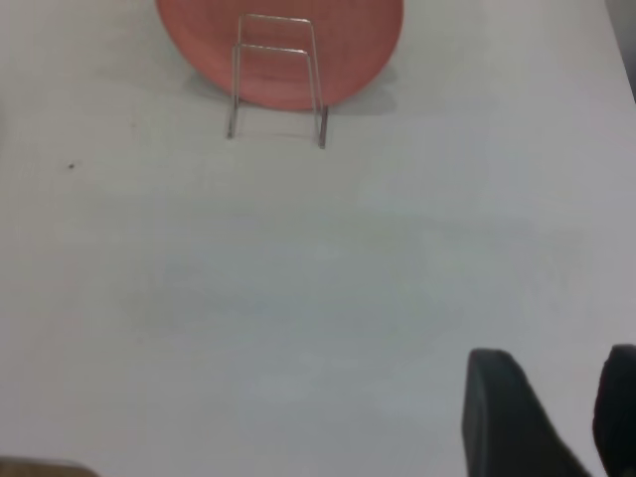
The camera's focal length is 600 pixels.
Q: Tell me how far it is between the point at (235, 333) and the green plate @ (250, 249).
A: not in the image
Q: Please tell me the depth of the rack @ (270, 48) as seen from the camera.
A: 55.2 cm
